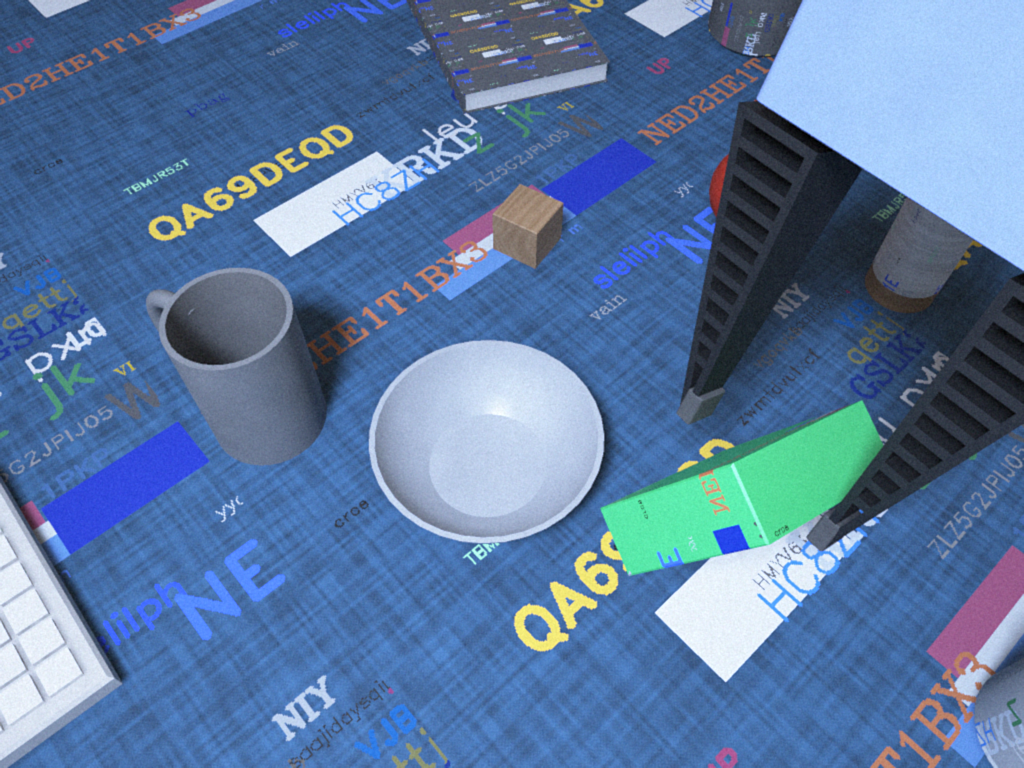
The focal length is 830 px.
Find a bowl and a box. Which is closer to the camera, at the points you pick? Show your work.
Bowl: at (486, 441), depth ≈ 47.2 cm
Box: at (744, 493), depth ≈ 27.7 cm
Depths: 27.7 < 47.2
Closer to the camera: box
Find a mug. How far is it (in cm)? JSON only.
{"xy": [253, 391], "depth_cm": 41.0}
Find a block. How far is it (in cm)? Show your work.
Position in the image: (527, 225)
Edge pixels: (511, 257), (541, 193)
Span in the image = √((541 − 511)² + (257 − 193)²) = 71 px
True span ≈ 4.6 cm
Distance from the camera = focal length × true span / span in the image = 830 × 4.6 / 71 = 53.8 cm
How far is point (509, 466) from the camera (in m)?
0.463
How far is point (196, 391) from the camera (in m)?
0.413
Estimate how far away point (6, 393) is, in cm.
49.4
